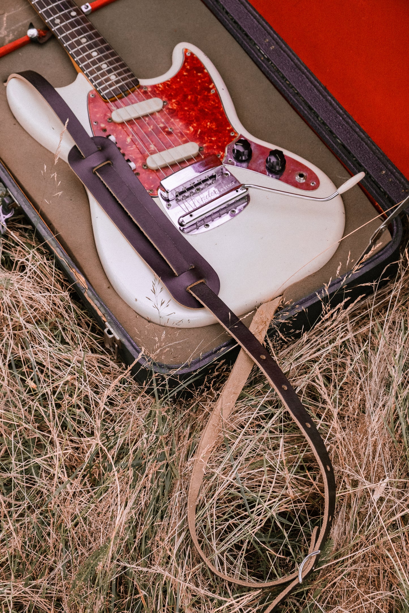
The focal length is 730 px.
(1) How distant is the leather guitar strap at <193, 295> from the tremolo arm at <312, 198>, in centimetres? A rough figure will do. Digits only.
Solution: 19
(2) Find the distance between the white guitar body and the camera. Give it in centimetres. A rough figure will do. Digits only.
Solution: 82
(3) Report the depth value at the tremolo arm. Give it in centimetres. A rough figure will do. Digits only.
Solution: 84
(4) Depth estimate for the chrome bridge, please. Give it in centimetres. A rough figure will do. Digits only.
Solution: 83
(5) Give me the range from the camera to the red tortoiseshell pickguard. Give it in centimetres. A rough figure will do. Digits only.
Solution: 89
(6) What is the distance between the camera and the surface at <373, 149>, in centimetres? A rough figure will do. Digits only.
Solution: 87
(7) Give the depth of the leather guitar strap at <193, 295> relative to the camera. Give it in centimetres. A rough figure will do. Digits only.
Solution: 77
